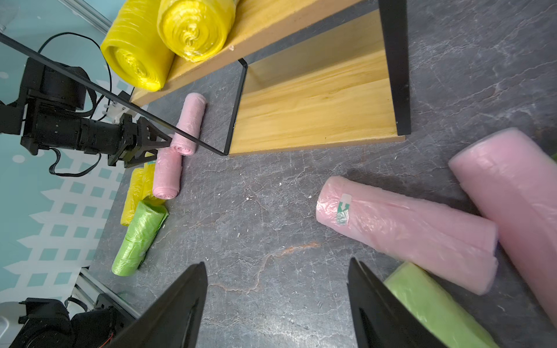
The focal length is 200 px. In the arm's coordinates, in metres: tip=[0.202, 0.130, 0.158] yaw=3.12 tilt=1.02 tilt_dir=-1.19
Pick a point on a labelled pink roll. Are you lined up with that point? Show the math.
Labelled pink roll: at (445, 239)
Going straight down, the gripper lands at: (350, 273)
Offset right in the picture ≈ 0.083 m
Offset up in the picture ≈ 0.022 m
Picture right, in the arm's axes = (cos(yaw), sin(yaw)) = (cos(3.12), sin(3.12)) = (-1.000, 0.022)
Picture up, in the arm's axes = (-sin(yaw), cos(yaw)) = (-0.022, -1.000)
Move = offset right × picture right + offset up × picture up = 0.083 × (-1.000, 0.022) + 0.022 × (-0.022, -1.000) = (-0.083, -0.020) m
New position = tip + move = (0.202, 0.130) + (-0.083, -0.020) = (0.119, 0.110) m
Distance to move = √((-0.083)² + (-0.020)²) = 0.085 m
Lined up (within 0.02 m)? 0.085 ≥ 0.02, so no
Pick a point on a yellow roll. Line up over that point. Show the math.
Yellow roll: at (138, 56)
Going straight down, the gripper lands at: (350, 273)
Offset right in the picture ≈ -0.101 m
Offset up in the picture ≈ 0.156 m
Picture right, in the arm's axes = (cos(yaw), sin(yaw)) = (cos(3.12), sin(3.12)) = (-1.000, 0.022)
Picture up, in the arm's axes = (-sin(yaw), cos(yaw)) = (-0.022, -1.000)
Move = offset right × picture right + offset up × picture up = -0.101 × (-1.000, 0.022) + 0.156 × (-0.022, -1.000) = (0.098, -0.158) m
New position = tip + move = (0.202, 0.130) + (0.098, -0.158) = (0.300, -0.028) m
Distance to move = √(0.098² + (-0.158)²) = 0.186 m
Already lined up (within 0.02 m)? 0.186 ≥ 0.02, so no
